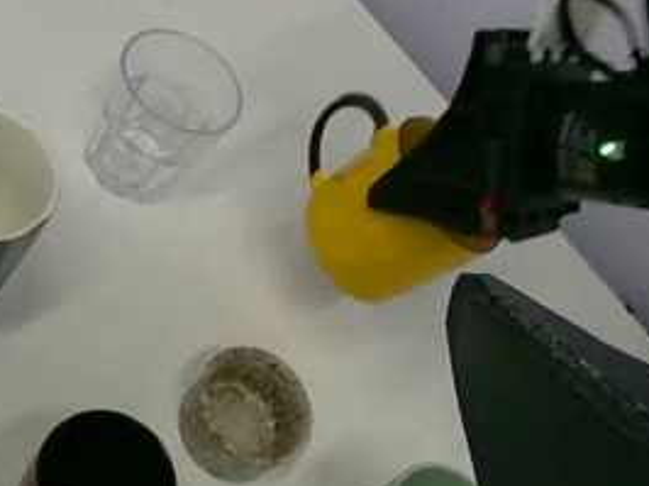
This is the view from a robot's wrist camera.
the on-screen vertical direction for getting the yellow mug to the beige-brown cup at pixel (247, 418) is down
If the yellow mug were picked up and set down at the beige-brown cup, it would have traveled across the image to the left.
